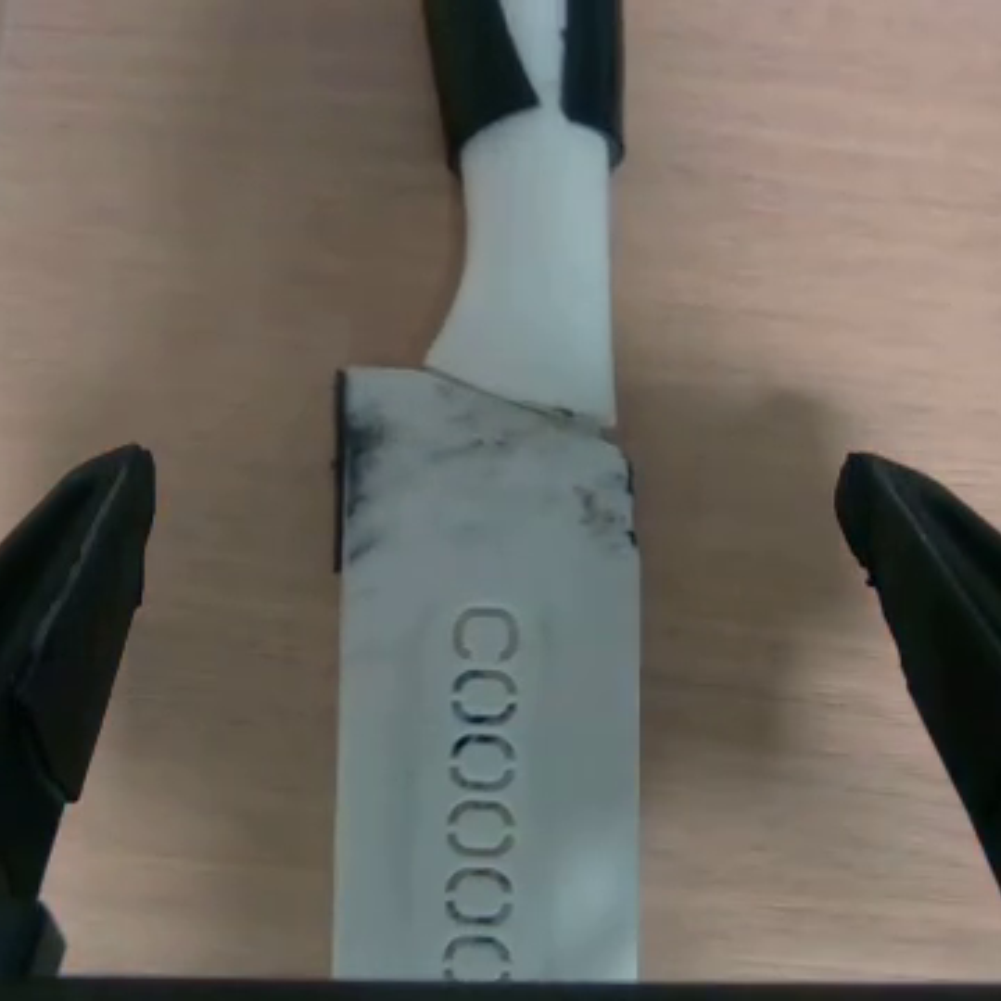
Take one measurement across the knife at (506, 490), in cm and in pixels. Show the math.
Physical size ~ 4.3 cm
Edge pixels: (337, 489), (631, 491)
Size in the image = sqrt((631 - 337)**2 + (491 - 489)**2) = 294 px
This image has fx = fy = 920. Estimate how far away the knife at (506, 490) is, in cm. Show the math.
Depth = focal length * physical size / size in the image = 920 * 4.3 / 294 = 13.5 cm
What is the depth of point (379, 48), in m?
0.16
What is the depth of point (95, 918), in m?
0.13
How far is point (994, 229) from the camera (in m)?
0.16
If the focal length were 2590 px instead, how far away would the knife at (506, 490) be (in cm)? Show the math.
Depth = focal length * physical size / size in the image = 2590 * 4.3 / 294 = 37.9 cm
